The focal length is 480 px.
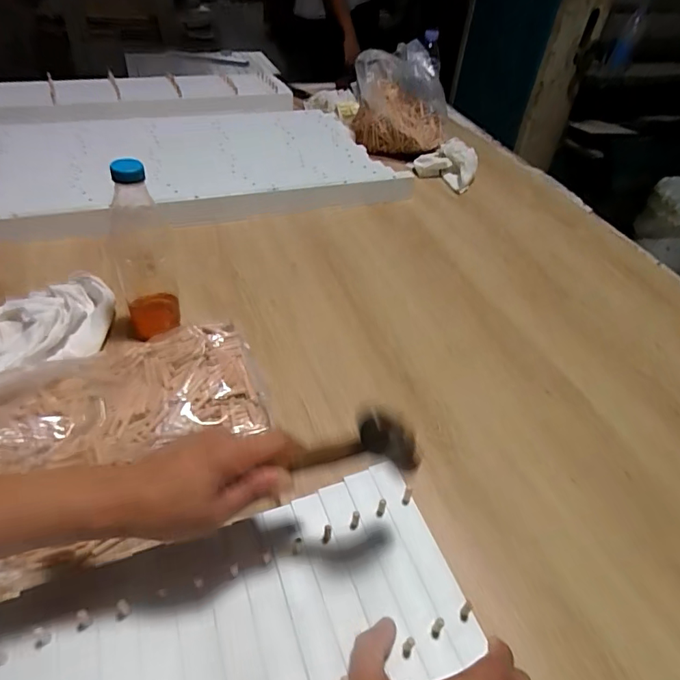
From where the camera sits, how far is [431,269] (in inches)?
29.45

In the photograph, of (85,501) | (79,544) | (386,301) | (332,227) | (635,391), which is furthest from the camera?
(332,227)

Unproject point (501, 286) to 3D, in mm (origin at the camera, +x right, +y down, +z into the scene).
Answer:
(247, -81, 736)

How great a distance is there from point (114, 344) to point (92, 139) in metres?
0.501

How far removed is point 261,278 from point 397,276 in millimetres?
205

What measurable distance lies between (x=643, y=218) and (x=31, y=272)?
219.2cm

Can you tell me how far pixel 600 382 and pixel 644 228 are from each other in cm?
181.5

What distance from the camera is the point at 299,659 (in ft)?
1.080

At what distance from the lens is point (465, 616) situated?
35.3 centimetres

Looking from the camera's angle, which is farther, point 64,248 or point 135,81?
point 135,81

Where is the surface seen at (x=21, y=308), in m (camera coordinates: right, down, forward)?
(-0.357, -0.036, 0.539)

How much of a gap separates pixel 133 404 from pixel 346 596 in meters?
0.305

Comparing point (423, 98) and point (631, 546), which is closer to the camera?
point (631, 546)

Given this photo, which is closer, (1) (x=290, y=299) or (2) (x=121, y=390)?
(2) (x=121, y=390)

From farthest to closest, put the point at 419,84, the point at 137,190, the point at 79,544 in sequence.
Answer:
the point at 419,84, the point at 137,190, the point at 79,544

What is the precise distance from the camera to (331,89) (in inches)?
52.07

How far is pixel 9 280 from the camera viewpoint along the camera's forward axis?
68.6cm

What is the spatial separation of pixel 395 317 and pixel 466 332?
0.317 ft

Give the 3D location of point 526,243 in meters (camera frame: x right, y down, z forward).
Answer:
(0.318, -0.164, 0.820)

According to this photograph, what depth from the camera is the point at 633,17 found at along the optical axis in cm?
161.9

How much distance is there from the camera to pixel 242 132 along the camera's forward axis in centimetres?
93.8

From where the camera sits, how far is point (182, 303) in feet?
2.076

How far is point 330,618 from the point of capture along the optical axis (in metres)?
0.350
